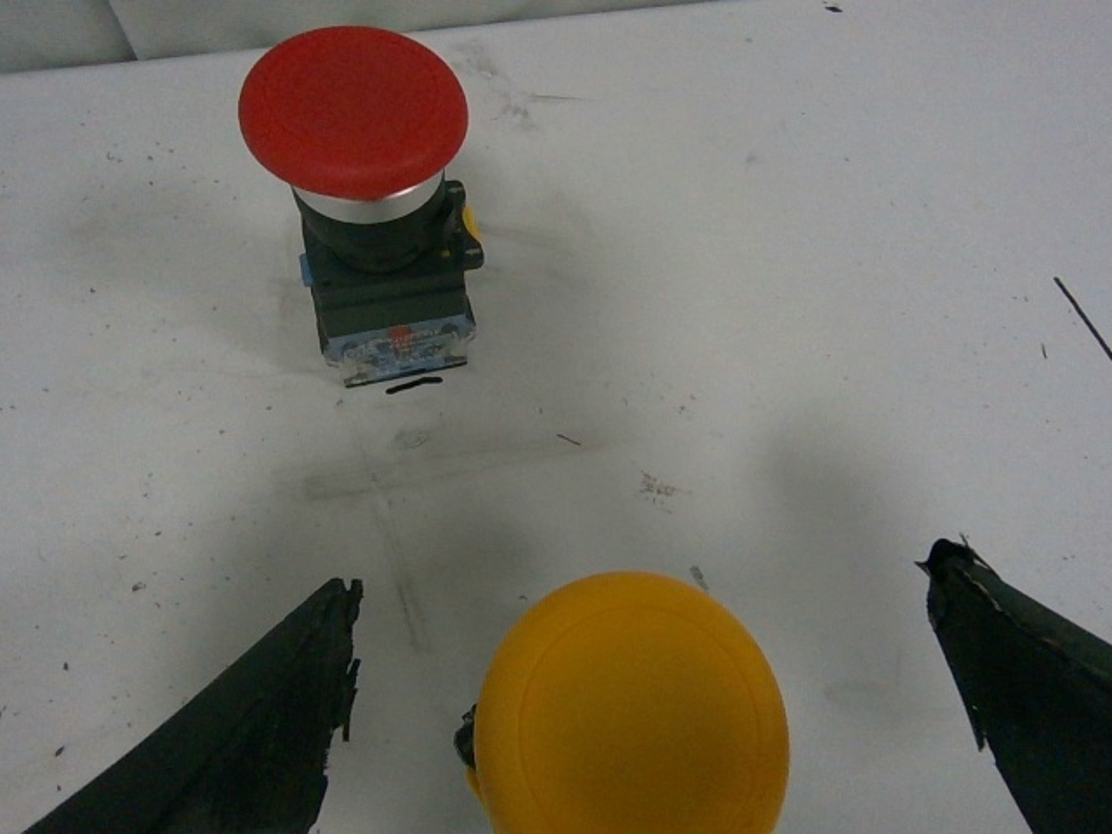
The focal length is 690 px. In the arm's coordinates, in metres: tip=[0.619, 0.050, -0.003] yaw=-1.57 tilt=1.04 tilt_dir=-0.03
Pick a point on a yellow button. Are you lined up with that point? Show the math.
Yellow button: pixel (628, 706)
Going straight down, the gripper lands at: (611, 580)
Offset right in the image ≈ 0.000 m
Offset up in the image ≈ -0.018 m
Image right, in the arm's axes = (cos(yaw), sin(yaw)) = (cos(-1.57), sin(-1.57)) = (0.001, -1.000)
Image up, in the arm's axes = (-sin(yaw), cos(yaw)) = (1.000, 0.001)
Move = offset right × image right + offset up × image up = 0.000 × (0.001, -1.000) + (-0.018) × (1.000, 0.001) = (-0.018, 0.000) m
New position = tip + move = (0.619, 0.050) + (-0.018, 0.000) = (0.601, 0.050) m
Length of the move = √((-0.018)² + 0.000²) = 0.018 m
Lined up (within 0.02 m)? 0.018 < 0.02, so yes
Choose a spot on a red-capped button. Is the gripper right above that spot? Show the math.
Red-capped button: pixel (353, 106)
Going straight down, the gripper lands at: (611, 580)
Offset right in the image ≈ -0.047 m
Offset up in the image ≈ 0.080 m
Image right, in the arm's axes = (cos(yaw), sin(yaw)) = (cos(-1.57), sin(-1.57)) = (0.001, -1.000)
Image up, in the arm's axes = (-sin(yaw), cos(yaw)) = (1.000, 0.001)
Move = offset right × image right + offset up × image up = -0.047 × (0.001, -1.000) + 0.080 × (1.000, 0.001) = (0.080, 0.047) m
New position = tip + move = (0.619, 0.050) + (0.080, 0.047) = (0.699, 0.097) m
Length of the move = √(0.080² + 0.047²) = 0.093 m
Lined up (within 0.02 m)? 0.093 ≥ 0.02, so no
